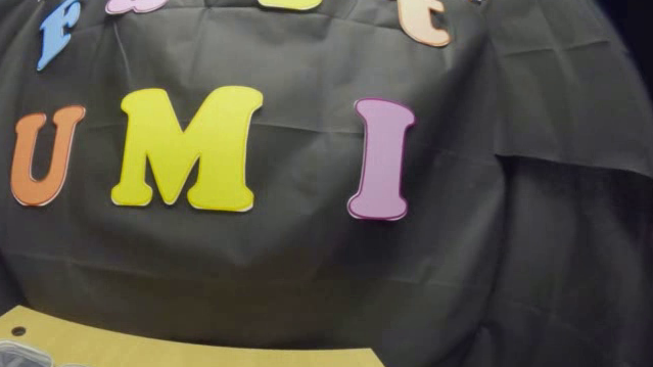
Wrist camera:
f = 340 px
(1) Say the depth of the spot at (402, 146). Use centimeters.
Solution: The depth is 79.8 cm.
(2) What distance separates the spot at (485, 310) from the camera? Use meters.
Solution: 0.864 m or so.
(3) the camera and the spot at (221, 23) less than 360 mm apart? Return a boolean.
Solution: false
